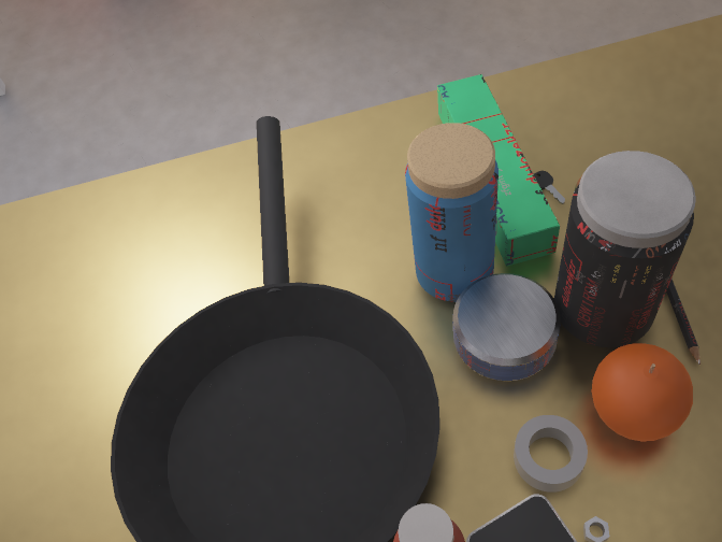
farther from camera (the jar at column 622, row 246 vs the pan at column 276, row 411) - the pan
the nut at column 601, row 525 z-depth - 50.7cm
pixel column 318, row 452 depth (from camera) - 56.5cm
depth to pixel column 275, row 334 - 62.5cm
